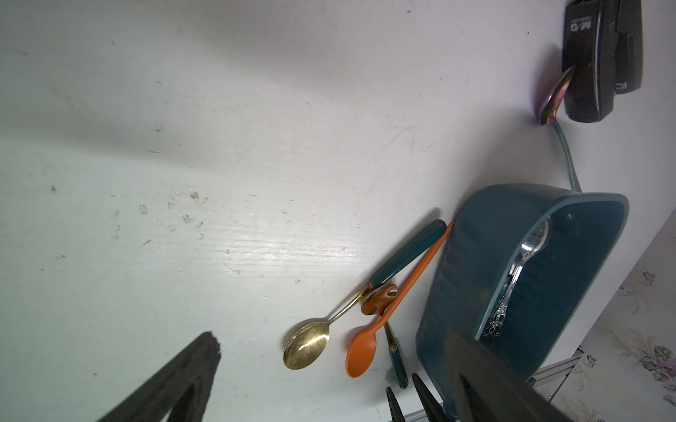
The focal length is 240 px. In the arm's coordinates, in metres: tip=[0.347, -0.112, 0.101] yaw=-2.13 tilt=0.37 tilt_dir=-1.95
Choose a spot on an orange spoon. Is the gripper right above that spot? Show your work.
Orange spoon: pixel (362, 349)
Spot straight below the gripper: (290, 233)
Error right in the picture: about 0.066 m
Error up in the picture: about -0.143 m
Picture right, in the arm's axes = (cos(yaw), sin(yaw)) = (cos(-2.13), sin(-2.13)) = (-0.531, -0.848)
Picture up, in the arm's axes = (-sin(yaw), cos(yaw)) = (0.848, -0.531)
Move = error right * picture right + error up * picture up = 0.066 * (-0.531, -0.848) + (-0.143) * (0.848, -0.531) = (-0.156, 0.020) m
New position = tip + move = (0.347, -0.112) + (-0.156, 0.020) = (0.191, -0.092) m
Length of the move = sqrt((-0.156)^2 + 0.020^2) = 0.157 m
Lined up (within 0.02 m)? 0.157 >= 0.02, so no
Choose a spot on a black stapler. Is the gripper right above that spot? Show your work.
Black stapler: pixel (604, 27)
Spot straight below the gripper: (290, 233)
Error right in the picture: about 0.239 m
Error up in the picture: about 0.131 m
Picture right, in the arm's axes = (cos(yaw), sin(yaw)) = (cos(-2.13), sin(-2.13)) = (-0.531, -0.848)
Picture up, in the arm's axes = (-sin(yaw), cos(yaw)) = (0.848, -0.531)
Move = error right * picture right + error up * picture up = 0.239 * (-0.531, -0.848) + 0.131 * (0.848, -0.531) = (-0.016, -0.272) m
New position = tip + move = (0.347, -0.112) + (-0.016, -0.272) = (0.331, -0.384) m
Length of the move = sqrt((-0.016)^2 + (-0.272)^2) = 0.272 m
Lined up (within 0.02 m)? 0.272 >= 0.02, so no
